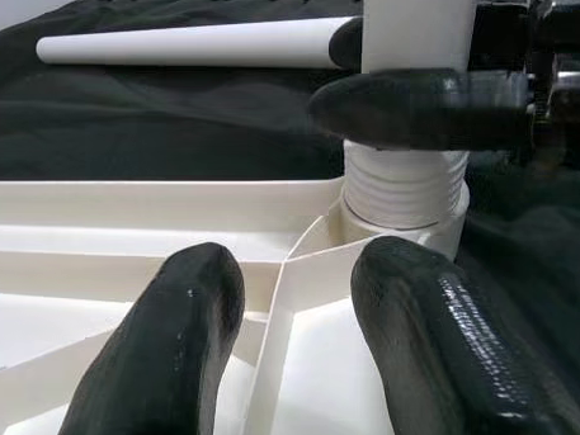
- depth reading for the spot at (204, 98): 0.36 metres
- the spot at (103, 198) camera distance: 0.25 metres
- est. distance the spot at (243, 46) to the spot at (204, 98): 0.05 metres
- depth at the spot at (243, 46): 0.38 metres
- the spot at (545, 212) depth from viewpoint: 0.26 metres
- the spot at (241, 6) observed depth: 0.51 metres
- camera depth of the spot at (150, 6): 0.54 metres
